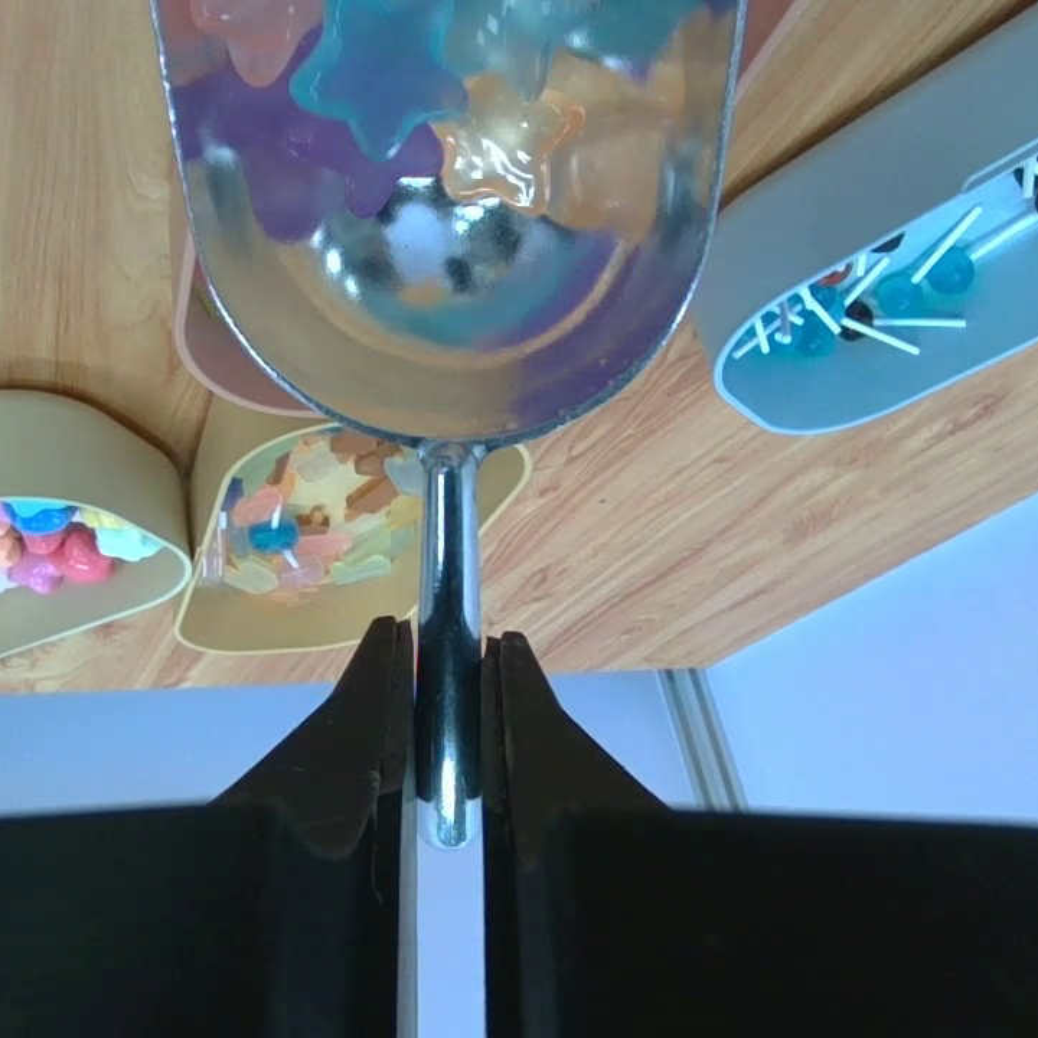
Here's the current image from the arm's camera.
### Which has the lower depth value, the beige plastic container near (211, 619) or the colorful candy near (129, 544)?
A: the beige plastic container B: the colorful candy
B

